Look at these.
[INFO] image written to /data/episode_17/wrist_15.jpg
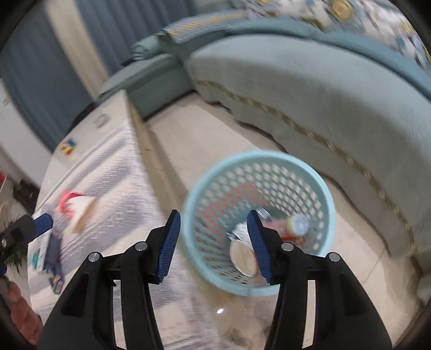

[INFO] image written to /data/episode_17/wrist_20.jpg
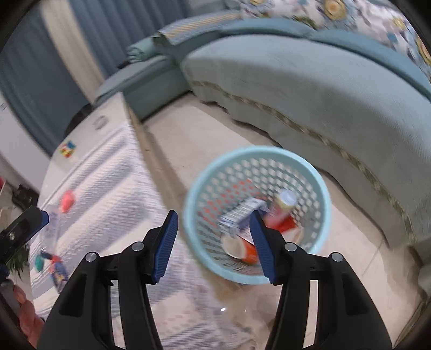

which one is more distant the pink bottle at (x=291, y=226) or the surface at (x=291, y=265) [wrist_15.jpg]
The pink bottle at (x=291, y=226), I'd say.
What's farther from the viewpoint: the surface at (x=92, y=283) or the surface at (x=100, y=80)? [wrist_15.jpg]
the surface at (x=100, y=80)
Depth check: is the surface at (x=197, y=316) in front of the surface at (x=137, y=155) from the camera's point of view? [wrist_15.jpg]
Yep
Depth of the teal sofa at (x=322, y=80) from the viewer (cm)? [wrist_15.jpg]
Estimated at 33.6cm.
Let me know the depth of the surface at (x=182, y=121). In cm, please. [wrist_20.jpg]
Looks like 110.3cm.
